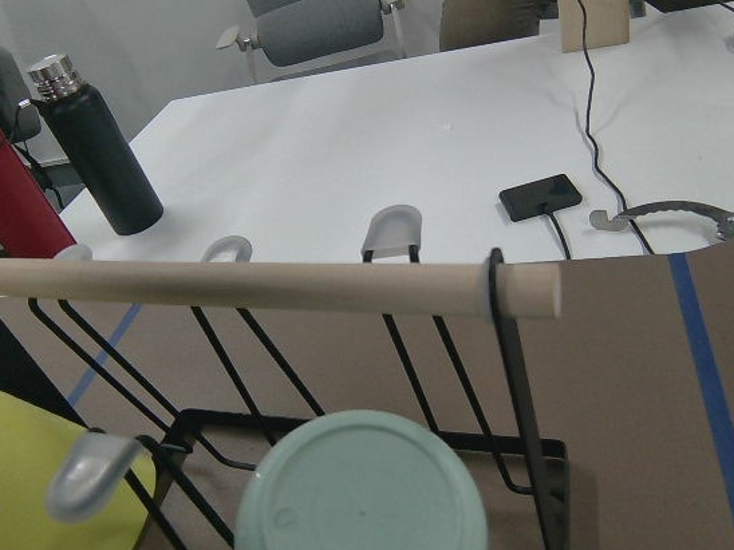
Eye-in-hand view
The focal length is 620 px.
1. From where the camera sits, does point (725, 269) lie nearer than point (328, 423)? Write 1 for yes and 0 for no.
0
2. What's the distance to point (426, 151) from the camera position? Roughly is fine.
798 millimeters
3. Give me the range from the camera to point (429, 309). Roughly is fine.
165 millimeters
